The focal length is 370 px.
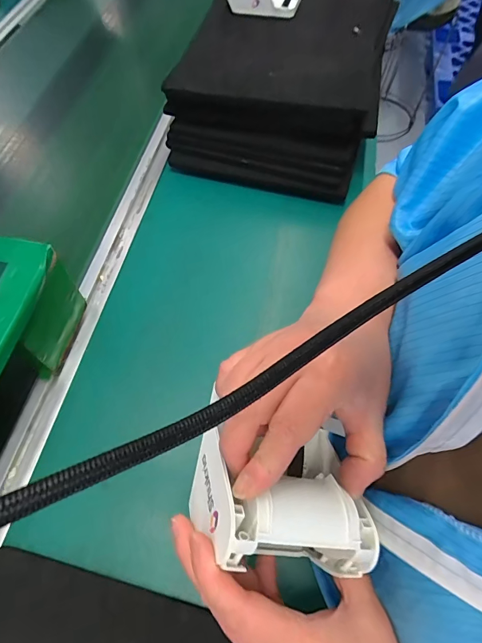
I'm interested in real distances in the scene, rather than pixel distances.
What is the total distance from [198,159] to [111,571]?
502 millimetres

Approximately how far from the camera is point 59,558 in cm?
29.0

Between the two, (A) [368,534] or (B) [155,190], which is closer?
(A) [368,534]

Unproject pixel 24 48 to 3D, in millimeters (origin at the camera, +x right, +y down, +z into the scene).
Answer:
(-492, -615, 790)

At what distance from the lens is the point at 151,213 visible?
0.490 m

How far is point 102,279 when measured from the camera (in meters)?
0.444

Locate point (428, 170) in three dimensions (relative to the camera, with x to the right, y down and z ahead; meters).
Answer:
(0.133, -0.109, 0.286)

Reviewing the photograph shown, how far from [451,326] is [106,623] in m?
0.319

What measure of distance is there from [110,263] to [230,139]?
23.2cm

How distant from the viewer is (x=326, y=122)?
468 mm

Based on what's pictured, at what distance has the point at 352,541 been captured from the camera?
0.671ft

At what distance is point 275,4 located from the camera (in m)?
0.557

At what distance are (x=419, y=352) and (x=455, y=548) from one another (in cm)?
9.7

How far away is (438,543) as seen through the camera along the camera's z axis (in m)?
0.191

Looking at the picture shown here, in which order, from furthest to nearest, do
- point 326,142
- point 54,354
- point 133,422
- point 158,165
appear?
point 158,165 > point 326,142 > point 133,422 > point 54,354

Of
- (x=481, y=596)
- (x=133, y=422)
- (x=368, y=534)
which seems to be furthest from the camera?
(x=133, y=422)

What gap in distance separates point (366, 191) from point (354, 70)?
0.727 feet

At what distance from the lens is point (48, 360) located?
0.352m

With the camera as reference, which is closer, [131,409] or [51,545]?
[51,545]

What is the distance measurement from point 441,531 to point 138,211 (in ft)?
1.518

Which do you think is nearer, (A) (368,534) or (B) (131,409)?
(A) (368,534)

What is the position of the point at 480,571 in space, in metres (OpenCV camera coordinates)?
(0.105, 0.112, 0.175)

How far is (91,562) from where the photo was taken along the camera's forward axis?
11.53 inches
